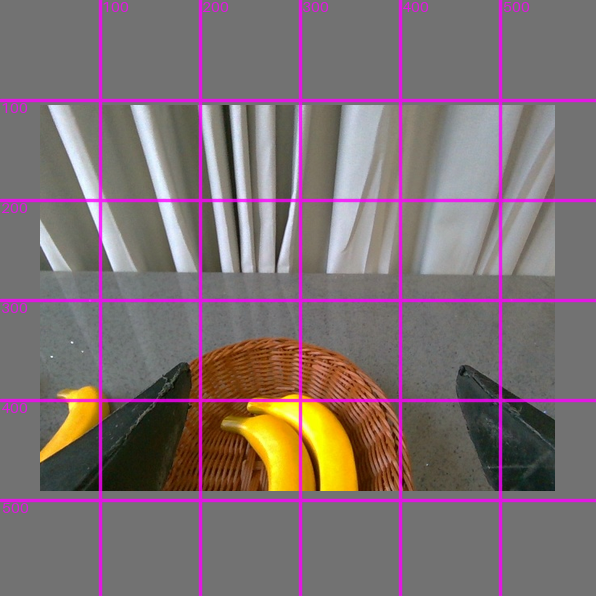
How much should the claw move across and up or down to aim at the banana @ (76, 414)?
Left: 9.2 inches, down: 7.6 inches.
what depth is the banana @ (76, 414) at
Approximately 12.8 inches.
